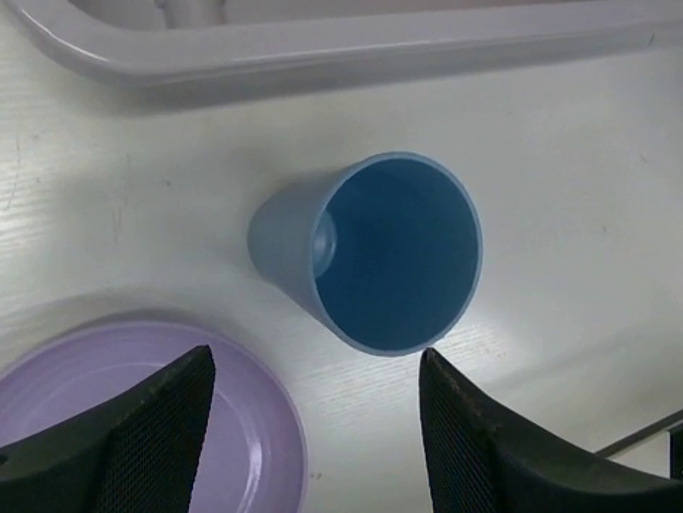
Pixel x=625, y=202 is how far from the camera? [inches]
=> 19.0 inches
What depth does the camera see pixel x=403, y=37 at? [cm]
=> 25.2 centimeters
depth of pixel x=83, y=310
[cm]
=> 30.8 centimeters
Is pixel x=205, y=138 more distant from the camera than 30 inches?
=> no
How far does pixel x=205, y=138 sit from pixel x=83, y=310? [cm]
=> 11.7 centimeters
